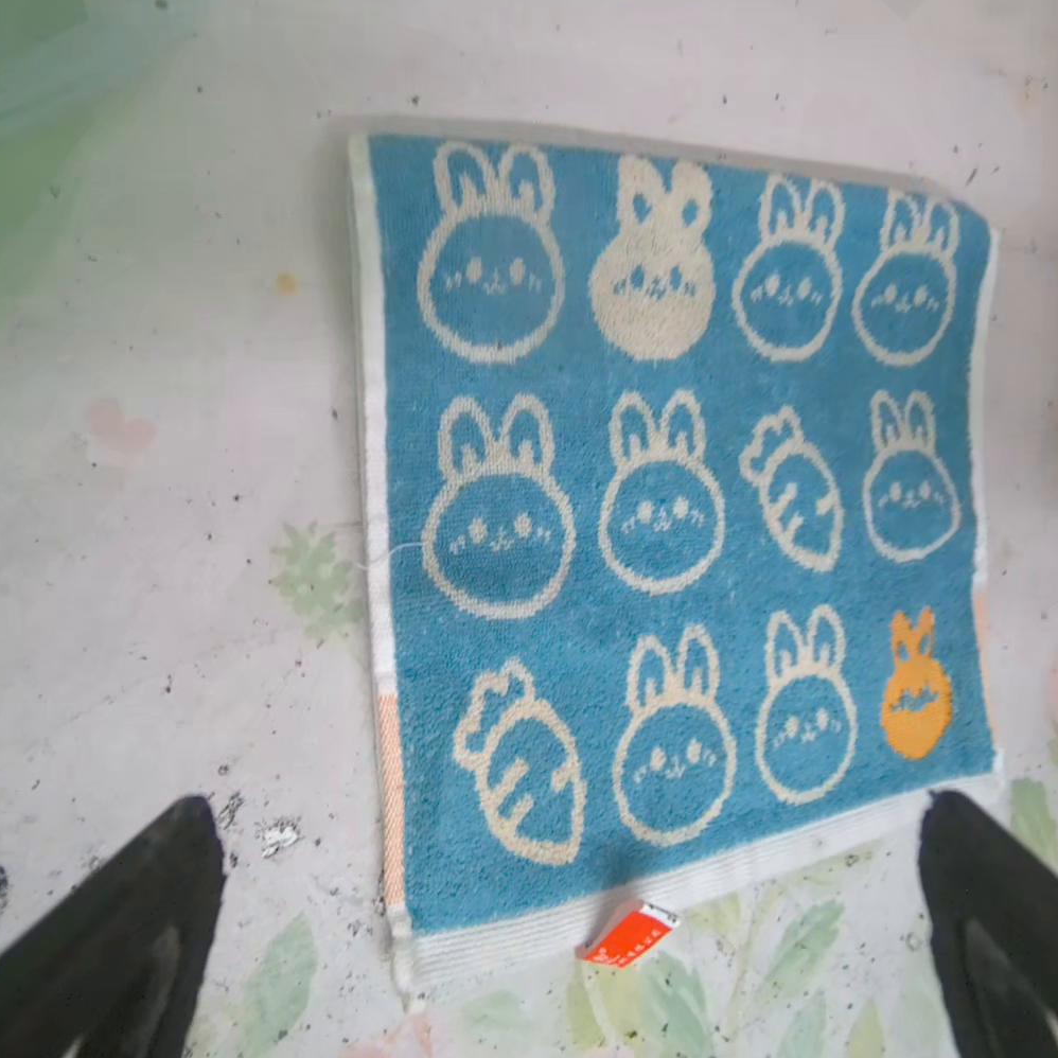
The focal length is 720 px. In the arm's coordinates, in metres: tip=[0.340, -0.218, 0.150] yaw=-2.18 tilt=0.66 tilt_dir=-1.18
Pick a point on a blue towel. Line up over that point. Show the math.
Blue towel: pixel (667, 366)
Spot straight below the gripper: (397, 644)
Gap right in the picture: about 0.095 m
Gap up in the picture: about 0.086 m
Picture right, in the arm's axes = (cos(yaw), sin(yaw)) = (cos(-2.18), sin(-2.18)) = (-0.572, -0.820)
Picture up, in the arm's axes = (-sin(yaw), cos(yaw)) = (0.820, -0.572)
Move = gap right * picture right + gap up * picture up = 0.095 * (-0.572, -0.820) + 0.086 * (0.820, -0.572) = (0.016, -0.127) m
Goal = tip + move = (0.340, -0.218) + (0.016, -0.127) = (0.356, -0.345) m
Distance to move = sqrt(0.016^2 + (-0.127)^2) = 0.128 m
Already lined up (within 0.02 m)? 0.128 >= 0.02, so no
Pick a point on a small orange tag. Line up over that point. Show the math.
Small orange tag: pixel (646, 922)
Spot straight below the gripper: (397, 644)
Gap right in the picture: about 0.080 m
Gap up in the picture: about -0.089 m
Picture right, in the arm's axes = (cos(yaw), sin(yaw)) = (cos(-2.18), sin(-2.18)) = (-0.572, -0.820)
Picture up, in the arm's axes = (-sin(yaw), cos(yaw)) = (0.820, -0.572)
Move = gap right * picture right + gap up * picture up = 0.080 * (-0.572, -0.820) + (-0.089) * (0.820, -0.572) = (-0.119, -0.015) m
Goal = tip + move = (0.340, -0.218) + (-0.119, -0.015) = (0.221, -0.233) m
Distance to move = sqrt((-0.119)^2 + (-0.015)^2) = 0.120 m
Already lined up (within 0.02 m)? 0.120 >= 0.02, so no
